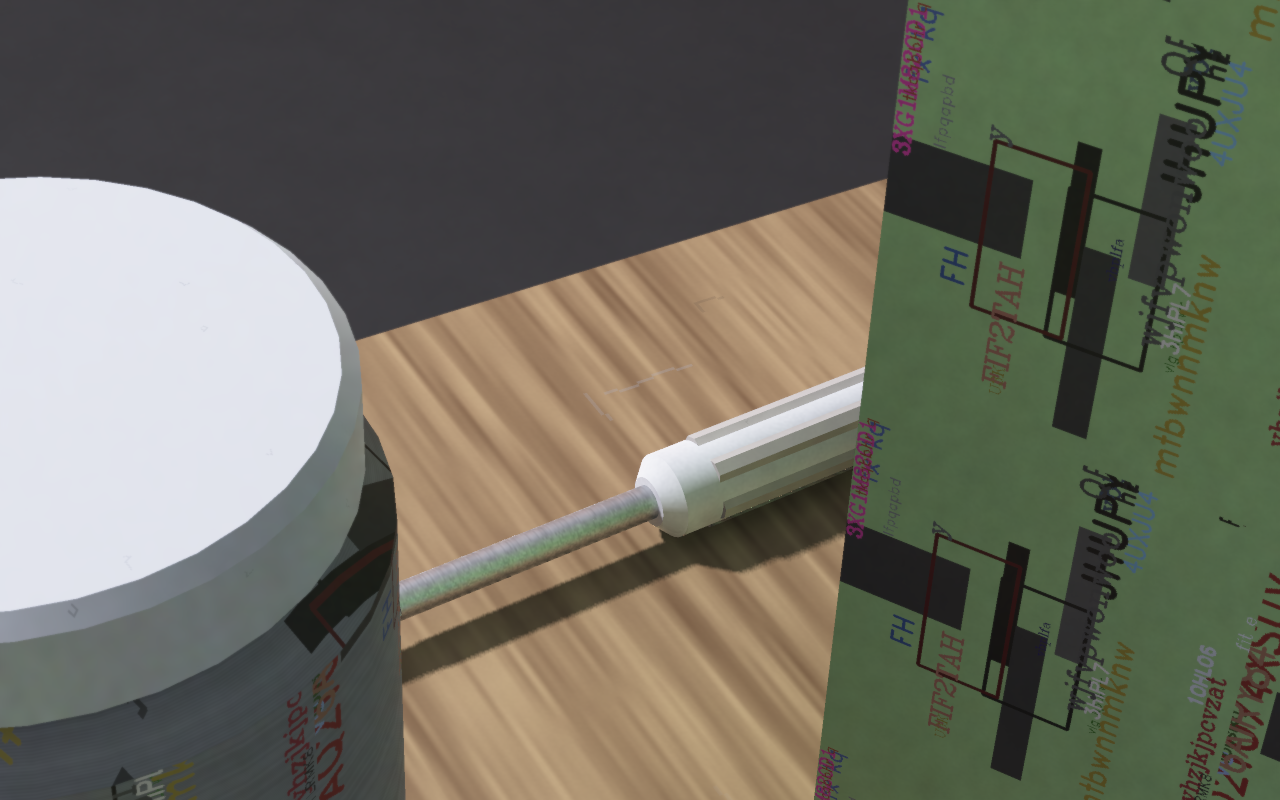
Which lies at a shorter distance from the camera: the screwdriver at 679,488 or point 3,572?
point 3,572
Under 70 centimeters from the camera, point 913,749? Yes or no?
yes
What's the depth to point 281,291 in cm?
27.6
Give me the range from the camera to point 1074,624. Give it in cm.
31.1
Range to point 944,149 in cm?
28.2
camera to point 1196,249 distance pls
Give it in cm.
27.3
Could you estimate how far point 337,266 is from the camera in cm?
166.6
